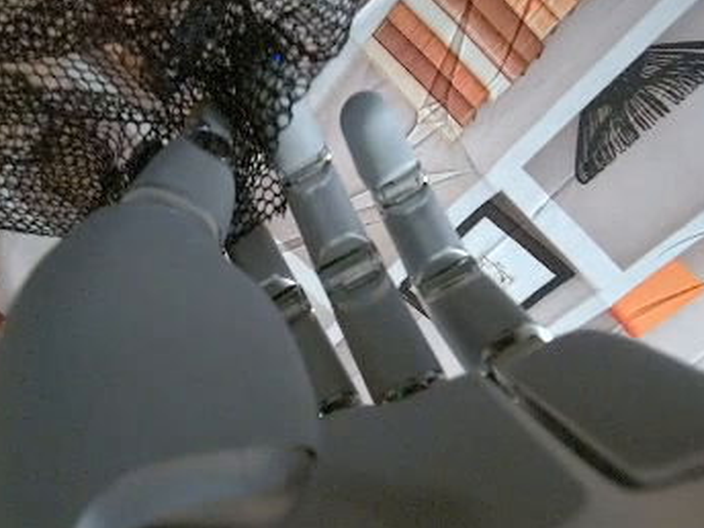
### Does the spot at (584, 220) fall at a range of less than 70 cm from the camera? Return JSON.
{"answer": true}

### depth of the spot at (584, 66)
I need it in cm. Return JSON.
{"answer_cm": 39.9}

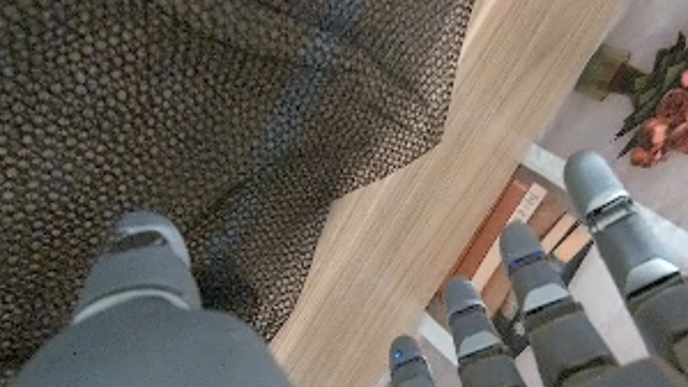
### Does the spot at (406, 222) fall at a range of less than 60 cm from the camera? Return JSON.
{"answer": true}

### depth of the spot at (265, 118)
I need it in cm. Return JSON.
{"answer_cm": 22.9}

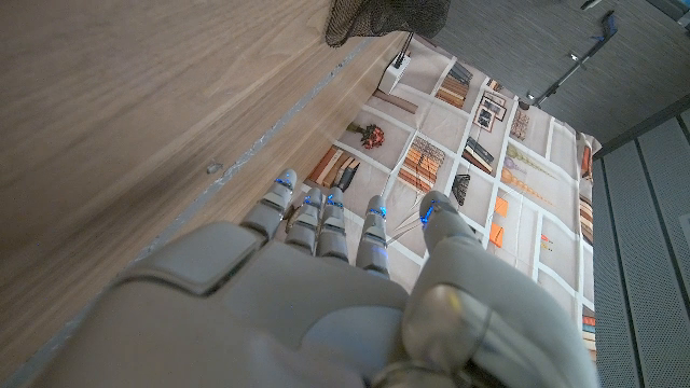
### Does the spot at (166, 178) fall at a range of less than 8 cm from the camera? Return JSON.
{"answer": false}

### depth of the spot at (427, 75)
I need it in cm. Return JSON.
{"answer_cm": 92.8}

